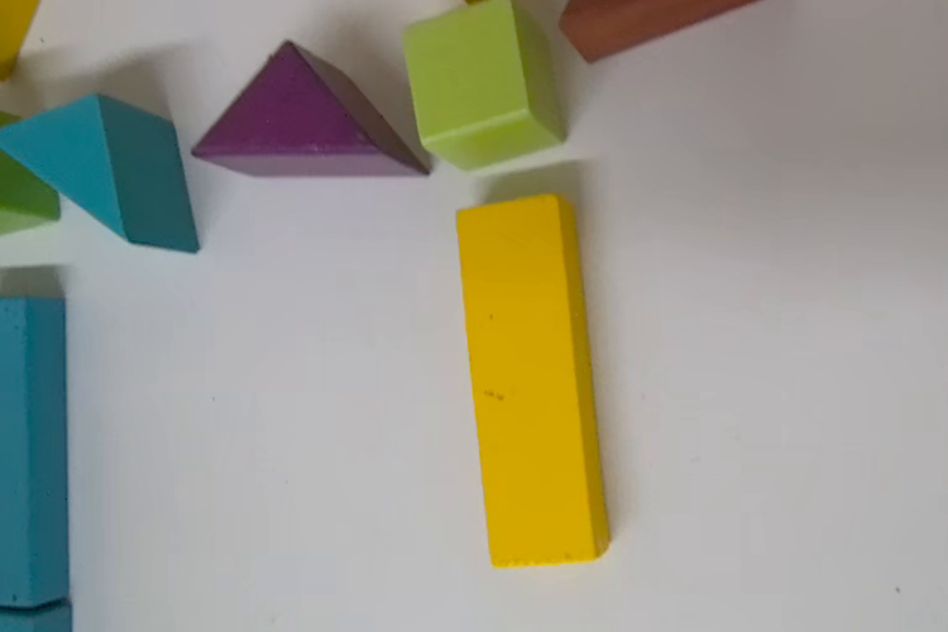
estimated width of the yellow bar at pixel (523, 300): 32 mm
